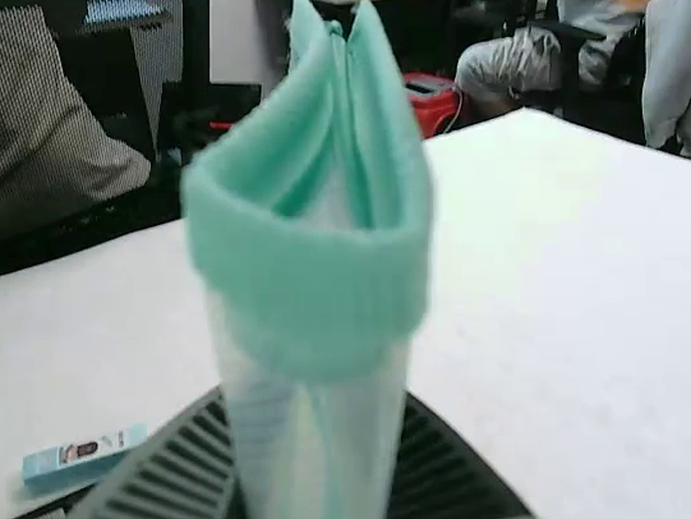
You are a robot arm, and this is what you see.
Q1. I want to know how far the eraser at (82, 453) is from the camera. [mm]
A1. 298 mm from the camera.

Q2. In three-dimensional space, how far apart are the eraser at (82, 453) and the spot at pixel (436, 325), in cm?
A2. Roughly 23.2 cm.

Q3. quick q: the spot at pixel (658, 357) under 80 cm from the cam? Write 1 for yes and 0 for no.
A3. 1

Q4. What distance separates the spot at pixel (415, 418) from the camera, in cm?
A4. Approximately 10.7 cm.

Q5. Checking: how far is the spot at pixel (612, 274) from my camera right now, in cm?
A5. Approximately 45.6 cm.

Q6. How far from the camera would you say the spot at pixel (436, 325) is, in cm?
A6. Depth: 40.4 cm.

